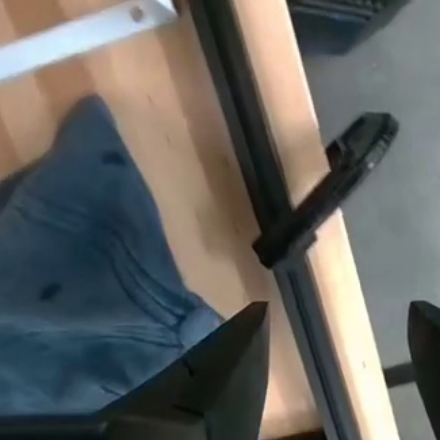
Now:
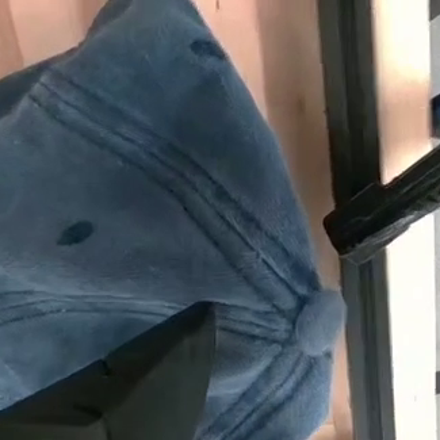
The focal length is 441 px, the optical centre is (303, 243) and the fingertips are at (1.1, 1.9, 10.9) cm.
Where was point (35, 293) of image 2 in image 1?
[38, 333]
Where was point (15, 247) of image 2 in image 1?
[17, 305]
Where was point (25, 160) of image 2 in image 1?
[14, 245]
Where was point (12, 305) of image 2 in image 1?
[27, 343]
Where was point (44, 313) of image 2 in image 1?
[48, 346]
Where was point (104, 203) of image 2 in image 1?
[65, 269]
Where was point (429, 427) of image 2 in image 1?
[383, 391]
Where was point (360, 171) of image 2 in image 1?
[271, 203]
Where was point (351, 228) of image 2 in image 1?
[270, 247]
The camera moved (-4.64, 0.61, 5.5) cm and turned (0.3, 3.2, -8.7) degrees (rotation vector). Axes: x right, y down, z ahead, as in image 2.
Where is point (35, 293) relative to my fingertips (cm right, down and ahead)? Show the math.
In image 1: (38, 333)
Lens distortion: too large to triangulate
Depth ≈ 11.5 cm
Right of the camera = (x - centre x) · depth / focal length = (35 - 303) · 11.5 / 441 = -7.0 cm
Down from the camera = (y - centre y) · depth / focal length = (293 - 243) · 11.5 / 441 = 1.3 cm
From the fingertips = (right, down, depth) - fingertips = (-7.0, 1.3, 11.5) - (1.1, 1.9, 10.9) = (-8.1, -0.6, 0.6) cm
Between the fingers? no
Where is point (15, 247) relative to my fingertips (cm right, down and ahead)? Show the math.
In image 1: (17, 305)
Lens distortion: too large to triangulate
Depth ≈ 11.0 cm
Right of the camera = (x - centre x) · depth / focal length = (15 - 303) · 11.0 / 441 = -7.2 cm
Down from the camera = (y - centre y) · depth / focal length = (247 - 243) · 11.0 / 441 = 0.1 cm
From the fingertips = (right, down, depth) - fingertips = (-7.2, 0.1, 11.0) - (1.1, 1.9, 10.9) = (-8.3, -1.8, 0.1) cm
Between the fingers? no
